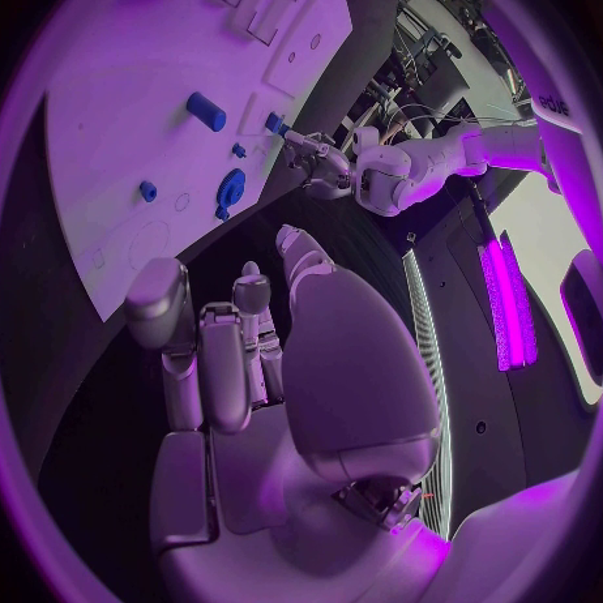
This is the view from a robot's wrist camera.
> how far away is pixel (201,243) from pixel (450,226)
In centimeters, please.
Around 337.0 centimeters.
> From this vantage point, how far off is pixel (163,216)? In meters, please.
It's 0.162 meters away.
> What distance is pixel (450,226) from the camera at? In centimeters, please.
217.0 centimeters.
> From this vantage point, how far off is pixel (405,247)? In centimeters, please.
292.7 centimeters.
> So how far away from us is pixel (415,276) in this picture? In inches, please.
98.0 inches or so.
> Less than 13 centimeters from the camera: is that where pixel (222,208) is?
No
